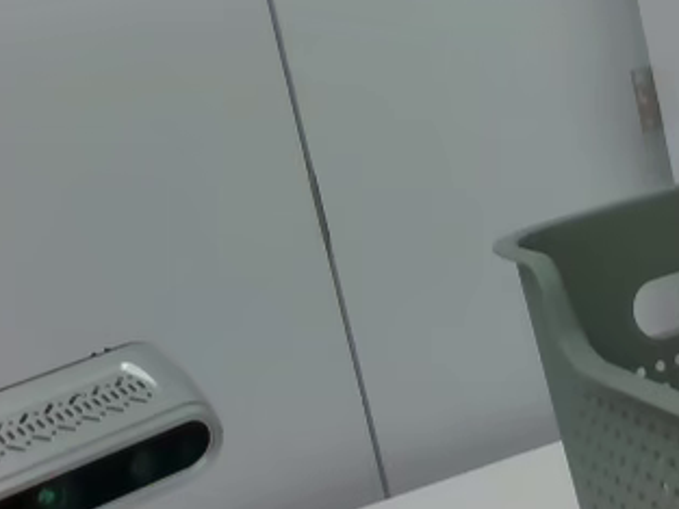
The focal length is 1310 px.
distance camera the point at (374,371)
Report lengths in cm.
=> 89.4 cm
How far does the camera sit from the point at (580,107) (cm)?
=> 91.6 cm
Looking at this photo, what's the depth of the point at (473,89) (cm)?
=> 89.3 cm
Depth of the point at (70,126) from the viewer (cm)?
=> 81.5 cm
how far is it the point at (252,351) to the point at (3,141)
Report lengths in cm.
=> 21.1 cm
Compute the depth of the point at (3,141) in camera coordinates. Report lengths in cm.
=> 80.3 cm
